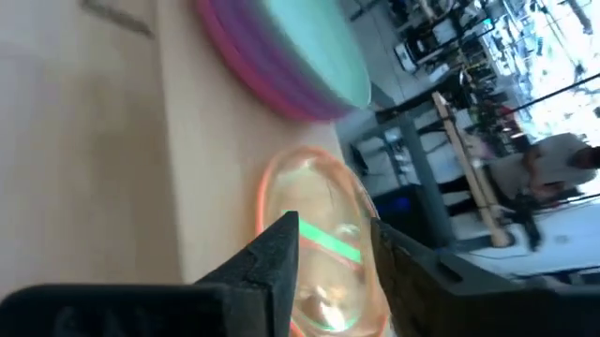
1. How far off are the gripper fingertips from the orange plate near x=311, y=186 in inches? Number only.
4.7
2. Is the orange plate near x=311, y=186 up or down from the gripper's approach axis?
down
